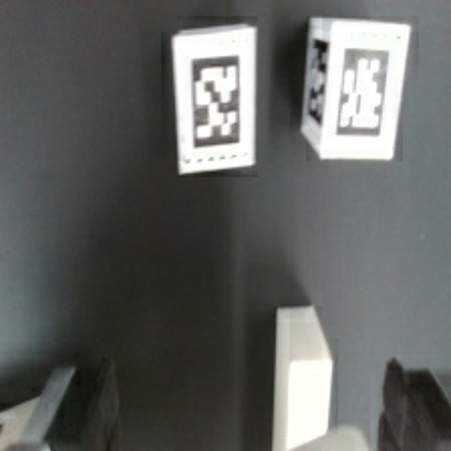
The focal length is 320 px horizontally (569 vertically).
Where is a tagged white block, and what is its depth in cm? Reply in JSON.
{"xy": [214, 67], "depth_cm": 12.6}
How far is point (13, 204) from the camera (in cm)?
16.0
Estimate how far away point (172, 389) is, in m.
0.188
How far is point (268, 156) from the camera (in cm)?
16.5
